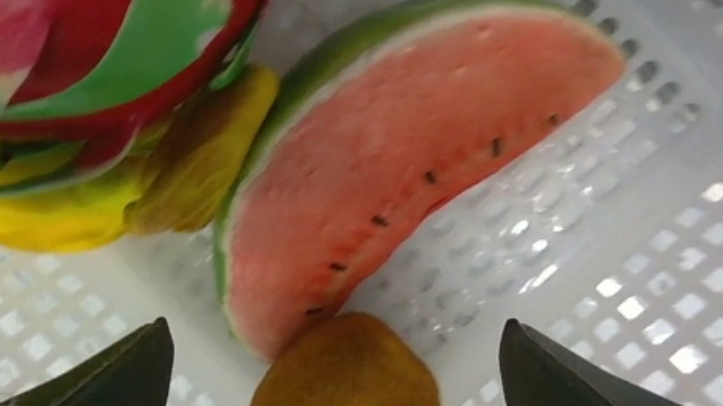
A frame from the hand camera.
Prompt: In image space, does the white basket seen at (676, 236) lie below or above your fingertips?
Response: above

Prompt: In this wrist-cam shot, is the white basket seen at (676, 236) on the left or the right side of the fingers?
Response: right

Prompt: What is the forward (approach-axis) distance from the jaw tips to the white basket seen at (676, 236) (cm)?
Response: 4.9 centimeters

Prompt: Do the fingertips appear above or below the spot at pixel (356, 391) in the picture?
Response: above

